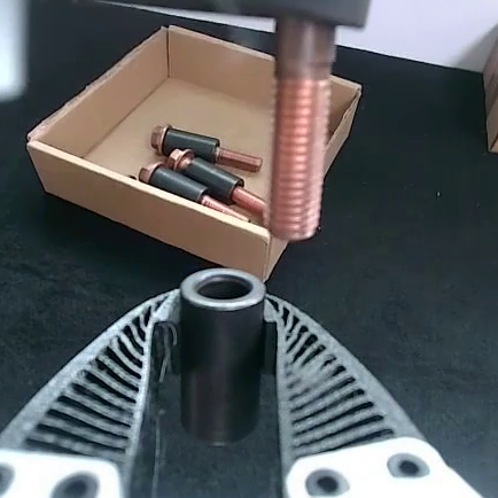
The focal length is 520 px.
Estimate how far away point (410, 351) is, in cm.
27.5
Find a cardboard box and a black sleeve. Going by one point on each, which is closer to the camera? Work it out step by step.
Cardboard box: at (149, 210), depth ≈ 29.1 cm
Black sleeve: at (222, 355), depth ≈ 11.6 cm
Depths: 11.6 < 29.1
Answer: black sleeve
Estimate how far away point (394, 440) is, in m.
0.082
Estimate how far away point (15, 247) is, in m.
0.304
